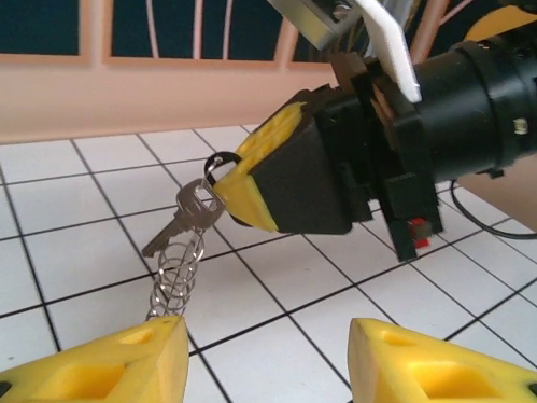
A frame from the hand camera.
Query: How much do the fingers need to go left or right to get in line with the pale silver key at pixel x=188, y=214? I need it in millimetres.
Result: Probably 39 mm to the left.
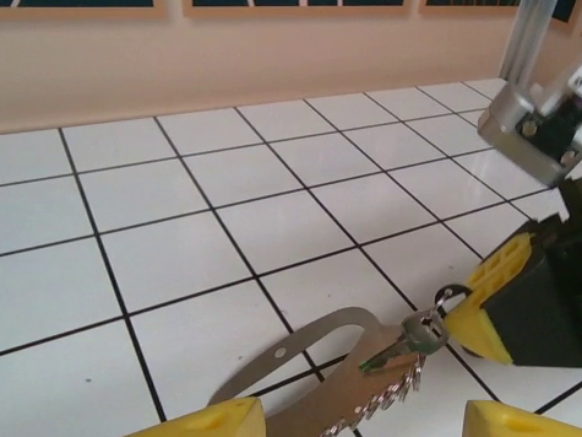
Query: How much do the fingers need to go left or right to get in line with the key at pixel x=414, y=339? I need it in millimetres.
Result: Probably 28 mm to the right.
